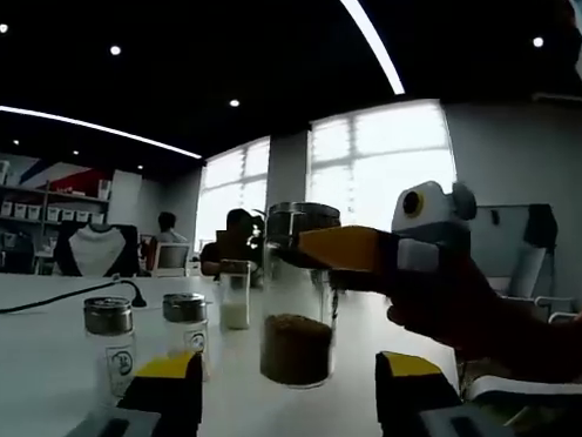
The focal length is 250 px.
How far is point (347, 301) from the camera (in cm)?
77.1
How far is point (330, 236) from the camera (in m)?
0.14
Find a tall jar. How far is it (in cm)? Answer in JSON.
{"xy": [299, 295], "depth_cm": 14.7}
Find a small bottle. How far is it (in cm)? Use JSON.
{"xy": [109, 325], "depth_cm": 13.8}
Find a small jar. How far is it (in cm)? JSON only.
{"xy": [234, 271], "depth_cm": 40.7}
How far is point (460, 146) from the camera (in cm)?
185.8
